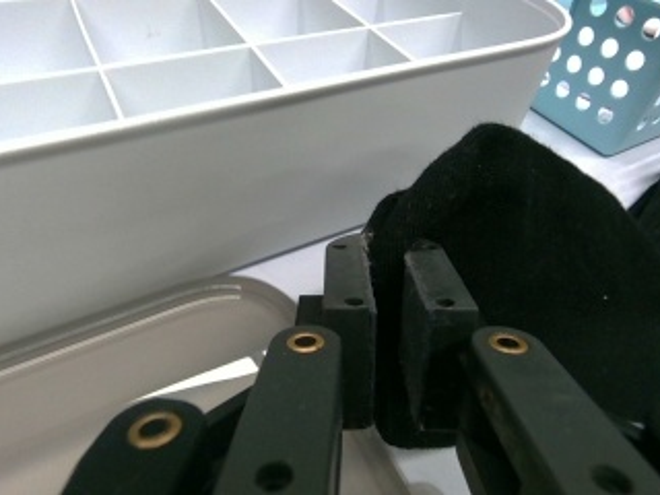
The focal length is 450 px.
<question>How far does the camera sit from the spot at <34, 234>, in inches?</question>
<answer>4.9in from the camera.</answer>
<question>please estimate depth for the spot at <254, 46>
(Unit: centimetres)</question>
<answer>It's roughly 19.5cm from the lens.</answer>
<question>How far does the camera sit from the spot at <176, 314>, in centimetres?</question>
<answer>The camera is 16.6cm from the spot at <176, 314>.</answer>
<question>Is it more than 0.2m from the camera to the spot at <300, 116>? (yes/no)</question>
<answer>no</answer>
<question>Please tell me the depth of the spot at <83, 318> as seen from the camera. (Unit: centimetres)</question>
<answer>Estimated at 15.9cm.</answer>
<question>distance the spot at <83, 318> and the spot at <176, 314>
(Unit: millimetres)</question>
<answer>It's about 31mm.</answer>
